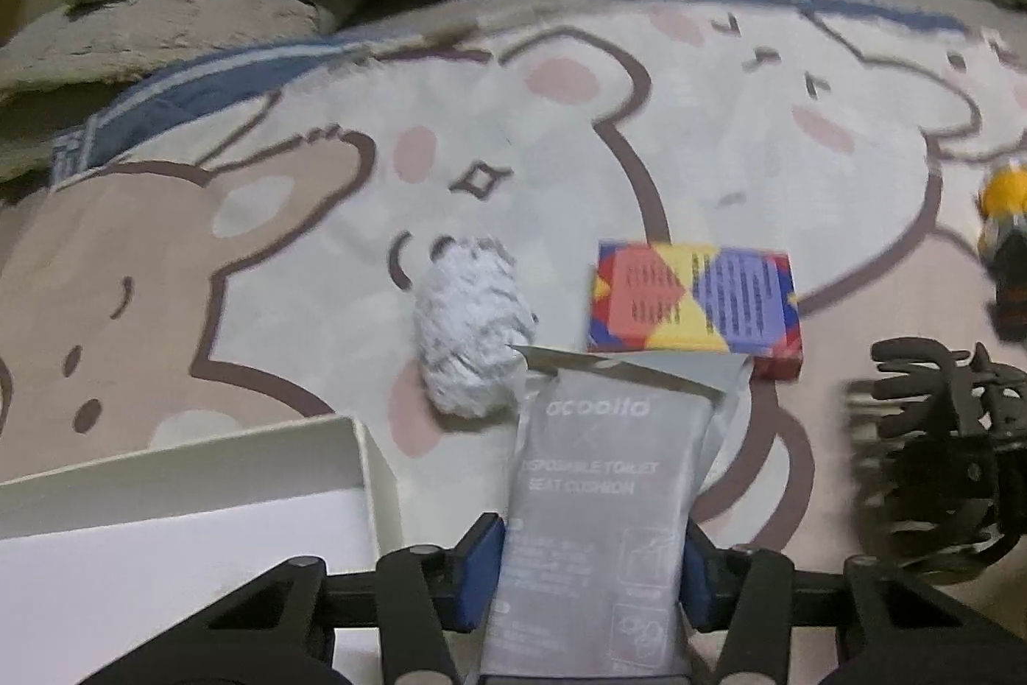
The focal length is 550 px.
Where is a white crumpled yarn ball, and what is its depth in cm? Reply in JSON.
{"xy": [473, 323], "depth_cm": 20.6}
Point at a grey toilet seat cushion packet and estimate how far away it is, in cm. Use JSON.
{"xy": [602, 509], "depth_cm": 13.7}
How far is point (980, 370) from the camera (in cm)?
15.5
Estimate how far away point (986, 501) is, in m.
0.135
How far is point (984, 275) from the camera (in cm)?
25.3
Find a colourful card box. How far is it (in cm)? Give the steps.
Location: (694, 306)
Endpoints: (590, 294), (796, 308)
Apparent size = √((796 - 590)² + (308 - 294)²) = 206 px
Real size ≈ 9.0 cm
Depth = focal length × real size / apparent size = 550 × 9.0 / 206 = 24.0 cm
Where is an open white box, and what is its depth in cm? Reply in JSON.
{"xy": [182, 515], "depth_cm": 19.6}
